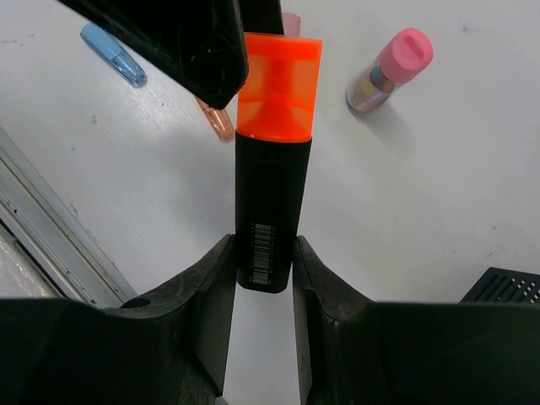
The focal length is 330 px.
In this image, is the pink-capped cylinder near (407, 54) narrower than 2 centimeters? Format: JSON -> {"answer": false}
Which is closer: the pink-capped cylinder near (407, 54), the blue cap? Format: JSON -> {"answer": "pink-capped cylinder"}
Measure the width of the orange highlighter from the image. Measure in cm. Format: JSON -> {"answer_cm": 2.6}
